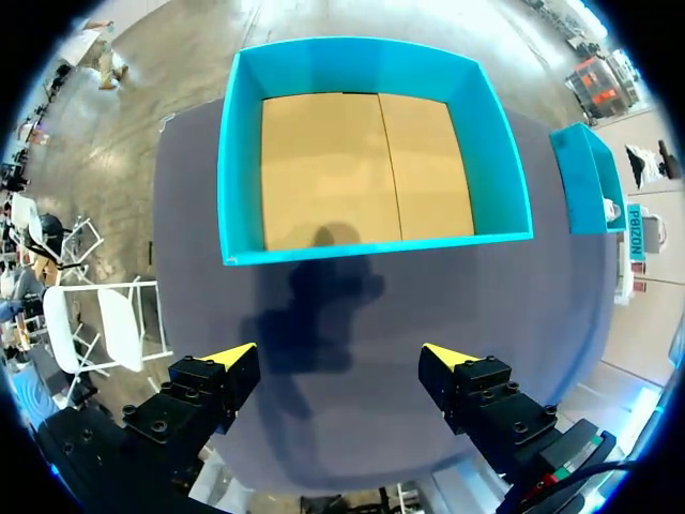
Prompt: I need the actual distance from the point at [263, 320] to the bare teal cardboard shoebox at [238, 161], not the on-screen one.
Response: They're about 242 millimetres apart.

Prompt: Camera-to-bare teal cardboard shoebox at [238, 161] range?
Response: About 226 millimetres from the camera.

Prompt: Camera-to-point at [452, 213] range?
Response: Maybe 348 millimetres.

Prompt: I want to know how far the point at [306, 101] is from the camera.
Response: It's about 320 millimetres away.

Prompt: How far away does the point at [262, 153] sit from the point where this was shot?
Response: Roughly 322 millimetres.

